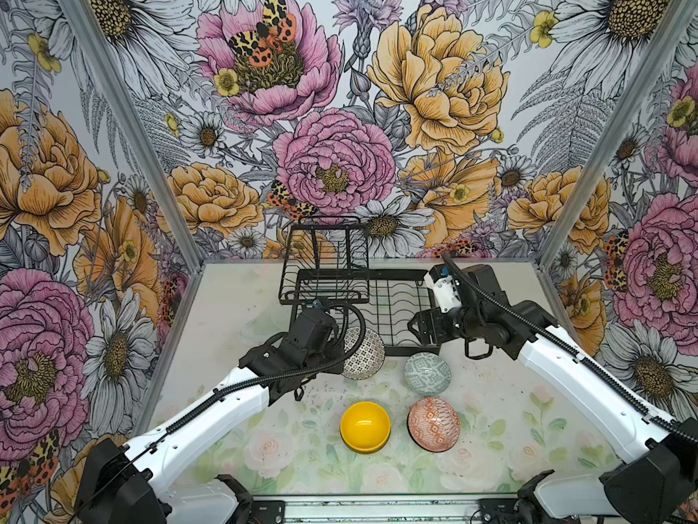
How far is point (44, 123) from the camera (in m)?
0.67
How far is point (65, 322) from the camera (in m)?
0.71
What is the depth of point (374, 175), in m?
1.04
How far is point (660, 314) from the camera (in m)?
0.81
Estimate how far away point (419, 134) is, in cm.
95.0
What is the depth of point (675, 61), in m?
0.77
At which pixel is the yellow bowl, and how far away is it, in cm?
(366, 425), 84.2 cm
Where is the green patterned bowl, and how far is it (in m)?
(427, 374), 0.958 m
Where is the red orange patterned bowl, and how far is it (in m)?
(433, 424), 0.864 m
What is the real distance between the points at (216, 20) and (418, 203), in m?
0.66
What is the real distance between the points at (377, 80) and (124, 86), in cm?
58.5
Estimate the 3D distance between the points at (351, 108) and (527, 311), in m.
0.66
